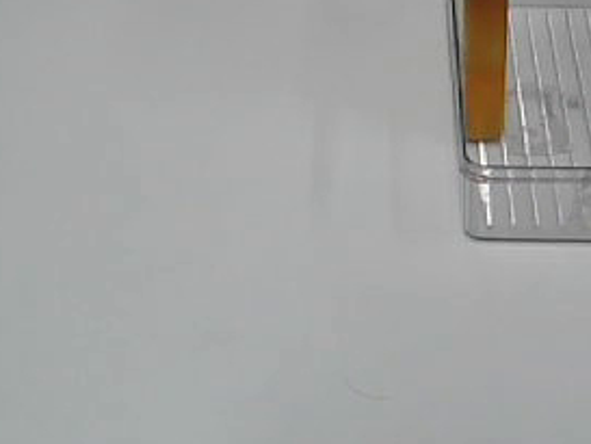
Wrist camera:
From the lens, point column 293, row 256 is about 471 mm away.
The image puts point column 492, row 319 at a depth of 444 mm.
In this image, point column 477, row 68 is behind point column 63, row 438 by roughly 74 mm.
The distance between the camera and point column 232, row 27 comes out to 581 mm.
